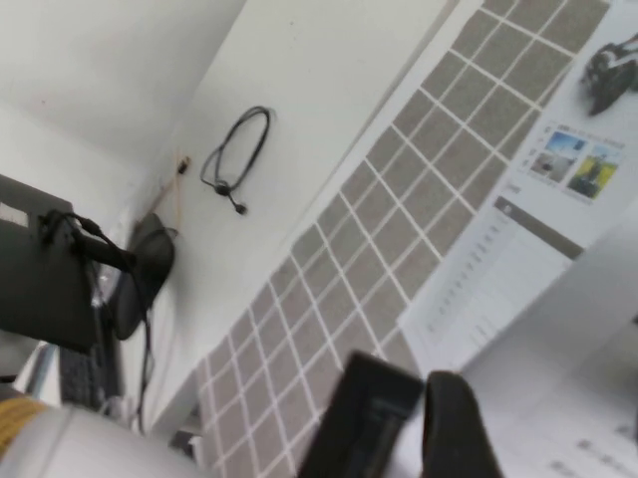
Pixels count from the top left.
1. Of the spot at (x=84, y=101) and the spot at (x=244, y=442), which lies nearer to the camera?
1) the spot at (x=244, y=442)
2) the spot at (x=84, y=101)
1
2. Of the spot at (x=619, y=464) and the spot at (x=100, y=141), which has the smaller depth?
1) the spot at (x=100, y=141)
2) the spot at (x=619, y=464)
2
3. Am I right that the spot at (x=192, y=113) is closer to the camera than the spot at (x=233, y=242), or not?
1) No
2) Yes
1
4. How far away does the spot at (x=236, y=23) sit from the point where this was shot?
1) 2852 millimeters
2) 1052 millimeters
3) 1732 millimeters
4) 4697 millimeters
2
